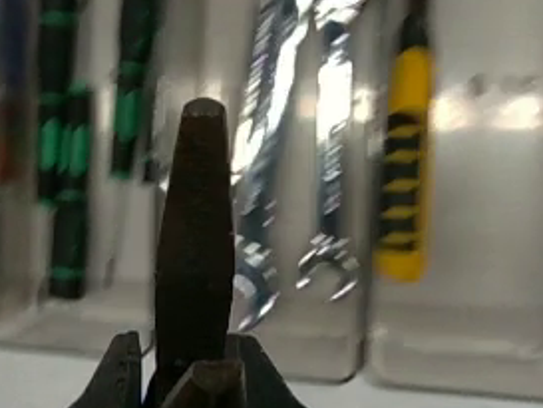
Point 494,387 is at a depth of 34 centimetres.
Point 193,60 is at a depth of 35 centimetres.
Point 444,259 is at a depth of 34 centimetres.
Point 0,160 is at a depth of 35 centimetres.
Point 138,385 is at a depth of 11 centimetres.
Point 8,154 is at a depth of 35 centimetres.
